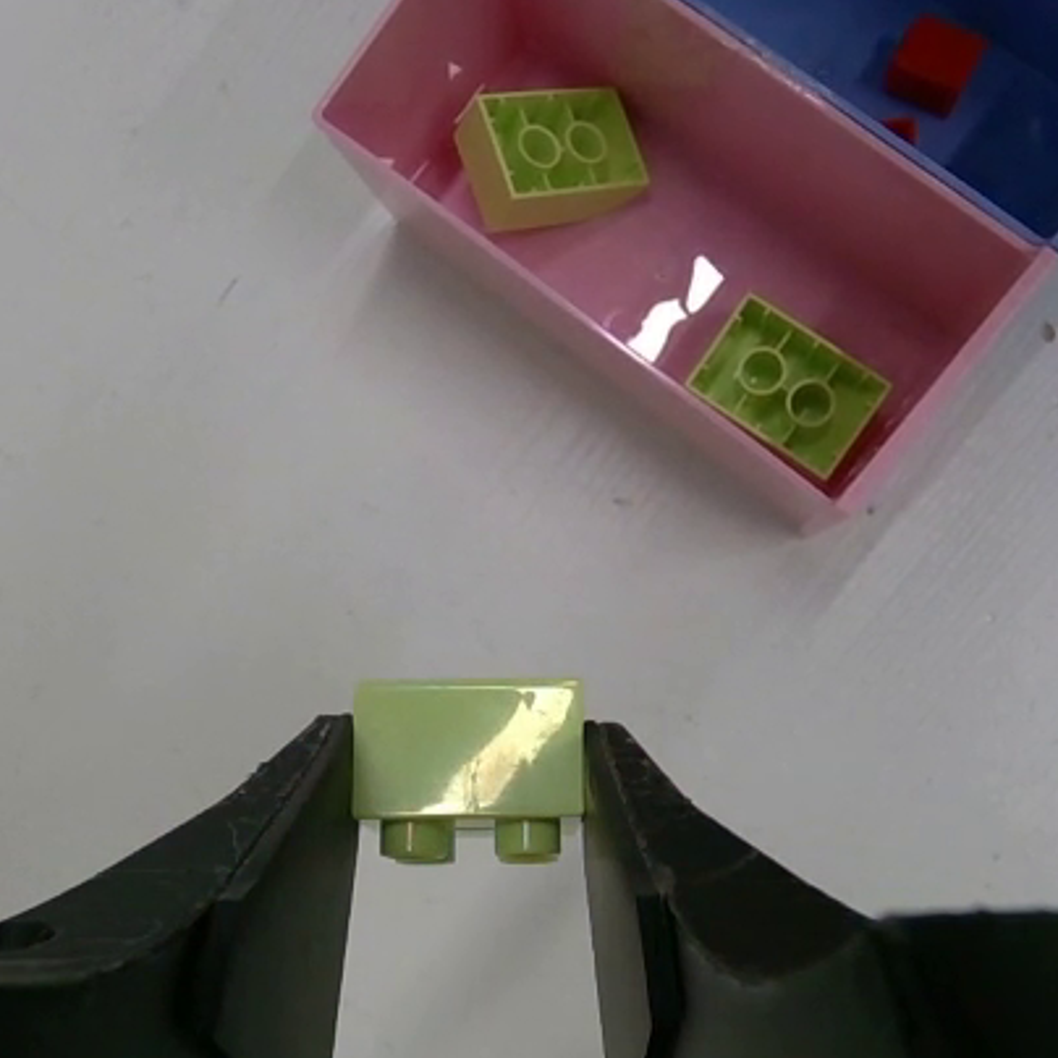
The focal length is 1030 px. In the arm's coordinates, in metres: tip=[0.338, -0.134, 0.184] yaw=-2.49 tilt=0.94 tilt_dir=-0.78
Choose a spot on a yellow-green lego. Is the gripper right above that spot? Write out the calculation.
Yellow-green lego: at (548, 158)
Going straight down, the gripper lands at: (467, 741)
Gap right in the picture ≈ -0.008 m, ignoring height (the point only appears right of the landing spot because of the viewpoint)
Gap up in the picture ≈ 0.157 m
Picture right, in the arm's axes = (cos(yaw), sin(yaw)) = (cos(-2.49), sin(-2.49)) = (-0.795, -0.606)
Picture up, in the arm's axes = (-sin(yaw), cos(yaw)) = (0.606, -0.795)
Move = gap right · picture right + gap up · picture up = -0.008 · (-0.795, -0.606) + 0.157 · (0.606, -0.795) = (0.102, -0.120) m
New position = tip + move = (0.338, -0.134) + (0.102, -0.120) = (0.440, -0.254) m
Length of the move = √(0.102² + (-0.120)²) = 0.157 m
Lined up (within 0.02 m)? 0.157 ≥ 0.02, so no
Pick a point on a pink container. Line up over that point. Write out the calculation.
Pink container: at (781, 202)
Going straight down, the gripper lands at: (467, 741)
Gap right in the picture ≈ 0.058 m
Gap up in the picture ≈ 0.143 m
Picture right, in the arm's axes = (cos(yaw), sin(yaw)) = (cos(-2.49), sin(-2.49)) = (-0.795, -0.606)
Picture up, in the arm's axes = (-sin(yaw), cos(yaw)) = (0.606, -0.795)
Move = gap right · picture right + gap up · picture up = 0.058 · (-0.795, -0.606) + 0.143 · (0.606, -0.795) = (0.041, -0.149) m
New position = tip + move = (0.338, -0.134) + (0.041, -0.149) = (0.379, -0.283) m
Length of the move = √(0.041² + (-0.149)²) = 0.155 m
Lined up before moving (within 0.02 m)? 0.155 ≥ 0.02, so no
